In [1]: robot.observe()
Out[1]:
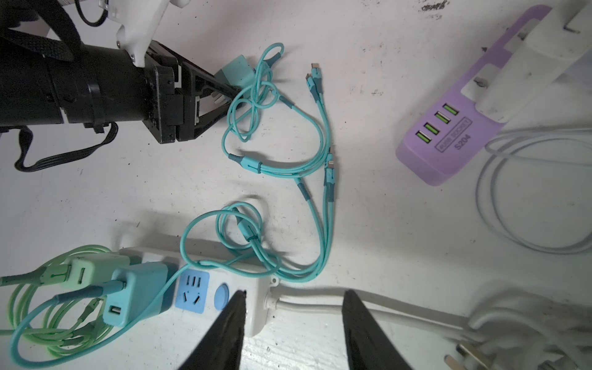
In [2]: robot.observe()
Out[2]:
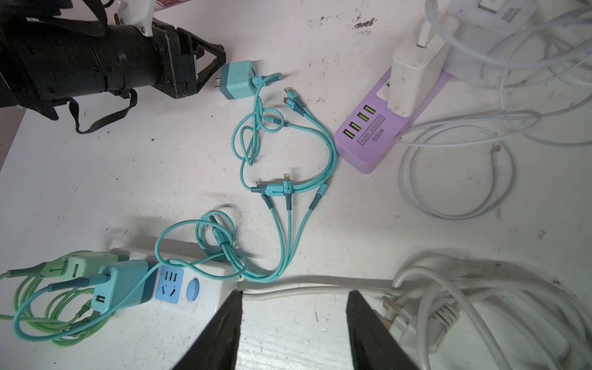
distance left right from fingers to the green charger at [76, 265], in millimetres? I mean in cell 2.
left: 231
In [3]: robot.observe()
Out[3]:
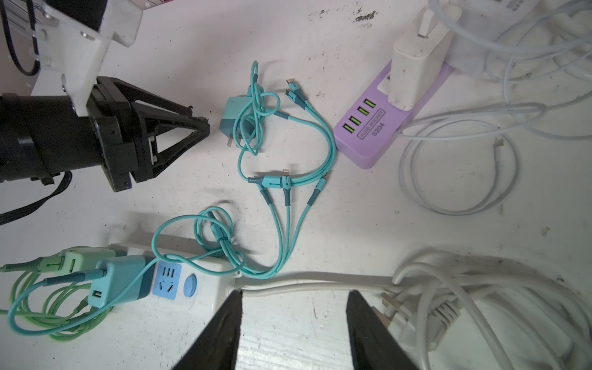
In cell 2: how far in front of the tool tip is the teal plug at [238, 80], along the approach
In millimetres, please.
247
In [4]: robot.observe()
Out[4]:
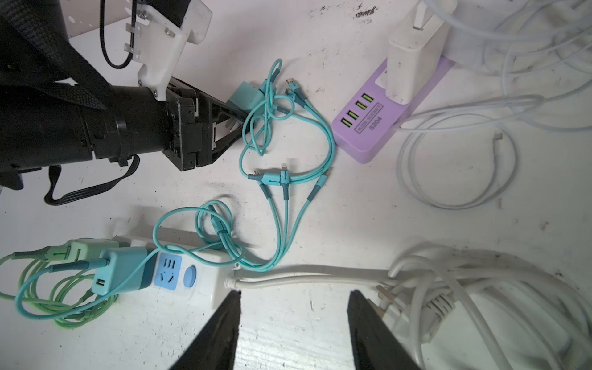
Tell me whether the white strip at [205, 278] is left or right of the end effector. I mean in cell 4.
left
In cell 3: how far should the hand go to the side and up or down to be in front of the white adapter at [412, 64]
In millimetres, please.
right: 86; up: 91
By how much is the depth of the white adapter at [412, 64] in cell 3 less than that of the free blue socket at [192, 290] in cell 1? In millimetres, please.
51
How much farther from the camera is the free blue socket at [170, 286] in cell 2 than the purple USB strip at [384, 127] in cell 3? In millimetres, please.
32
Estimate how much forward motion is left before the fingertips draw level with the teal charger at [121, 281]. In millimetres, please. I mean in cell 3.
81
